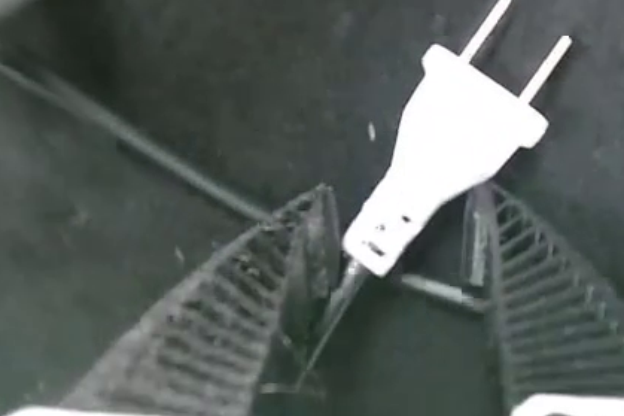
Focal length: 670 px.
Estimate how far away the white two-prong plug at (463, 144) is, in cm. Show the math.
Actual span ≈ 2.0 cm
Opposite edges: (401, 117), (504, 163)
Span in pixels = √((504 - 401)² + (163 - 117)²) = 113 px
Distance = focal length · actual span / span in pixels = 670 · 2.0 / 113 = 11.9 cm
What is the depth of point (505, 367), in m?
0.087
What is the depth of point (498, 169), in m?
0.127
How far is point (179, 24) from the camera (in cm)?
13.4
